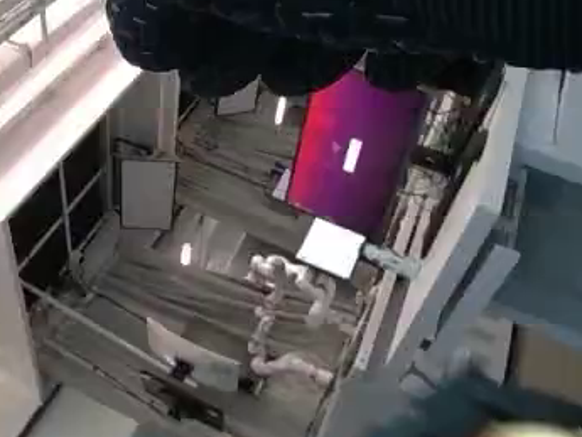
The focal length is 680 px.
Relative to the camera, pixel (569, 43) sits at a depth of 2.6 inches.
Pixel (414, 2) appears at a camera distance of 2.6 inches.
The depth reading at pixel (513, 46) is 2.6 inches.
